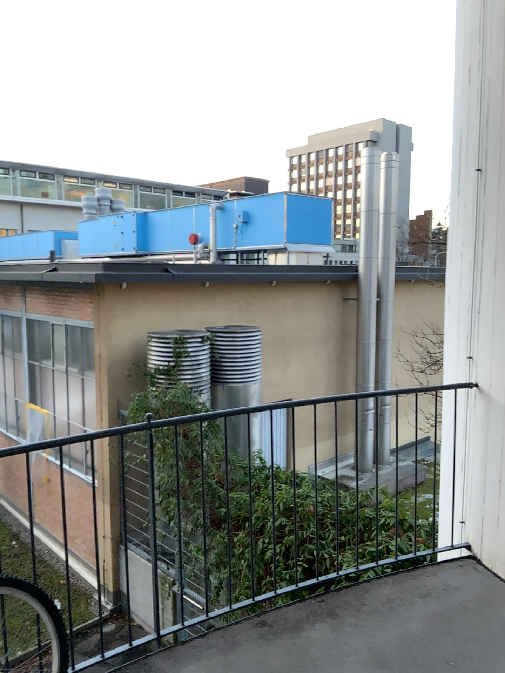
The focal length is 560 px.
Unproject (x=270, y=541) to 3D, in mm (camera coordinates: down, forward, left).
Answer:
(1071, 2834, -98)

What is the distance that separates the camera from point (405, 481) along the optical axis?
3.16m

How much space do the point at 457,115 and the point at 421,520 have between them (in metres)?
2.37

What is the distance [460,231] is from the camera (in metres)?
3.39

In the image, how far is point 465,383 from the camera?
3.29 metres

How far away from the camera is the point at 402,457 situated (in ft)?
10.4

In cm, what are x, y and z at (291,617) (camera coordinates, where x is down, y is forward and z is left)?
(138, 270, -19)

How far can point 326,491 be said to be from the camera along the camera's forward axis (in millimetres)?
2951

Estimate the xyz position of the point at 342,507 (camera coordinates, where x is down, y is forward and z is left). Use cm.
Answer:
(95, 300, -48)

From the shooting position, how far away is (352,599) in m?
2.83

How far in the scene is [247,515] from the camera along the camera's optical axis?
2.76m

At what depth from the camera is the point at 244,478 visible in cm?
272

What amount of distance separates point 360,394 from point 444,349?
0.89 m

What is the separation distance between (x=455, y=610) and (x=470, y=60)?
2.95 m

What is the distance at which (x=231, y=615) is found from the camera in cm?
269
